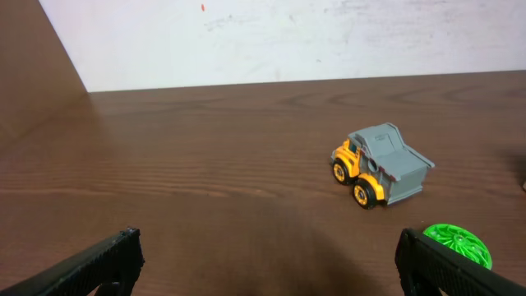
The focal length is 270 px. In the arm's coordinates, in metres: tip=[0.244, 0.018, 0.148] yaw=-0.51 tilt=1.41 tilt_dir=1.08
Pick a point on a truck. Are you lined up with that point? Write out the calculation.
Truck: pixel (379, 165)
Spot straight below the gripper: below the picture
Error right in the picture ≈ 0.107 m
Error up in the picture ≈ 0.149 m
Picture right, in the arm's axes = (cos(yaw), sin(yaw)) = (cos(-0.51), sin(-0.51)) = (0.873, -0.488)
Picture up, in the arm's axes = (-sin(yaw), cos(yaw)) = (0.488, 0.873)
Move = error right × picture right + error up × picture up = 0.107 × (0.873, -0.488) + 0.149 × (0.488, 0.873) = (0.166, 0.078) m
Goal = tip + move = (0.244, 0.018) + (0.166, 0.078) = (0.410, 0.096) m
Length of the move = √(0.166² + 0.078²) = 0.183 m
Lined up (within 0.02 m)? 0.183 ≥ 0.02, so no
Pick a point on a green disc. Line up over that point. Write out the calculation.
Green disc: pixel (452, 235)
Spot straight below the gripper: below the picture
Error right in the picture ≈ 0.157 m
Error up in the picture ≈ 0.090 m
Picture right, in the arm's axes = (cos(yaw), sin(yaw)) = (cos(-0.51), sin(-0.51)) = (0.873, -0.488)
Picture up, in the arm's axes = (-sin(yaw), cos(yaw)) = (0.488, 0.873)
Move = error right × picture right + error up × picture up = 0.157 × (0.873, -0.488) + 0.090 × (0.488, 0.873) = (0.181, 0.002) m
Goal = tip + move = (0.244, 0.018) + (0.181, 0.002) = (0.425, 0.020) m
Length of the move = √(0.181² + 0.002²) = 0.181 m
Lined up already (within 0.02 m)? 0.181 ≥ 0.02, so no
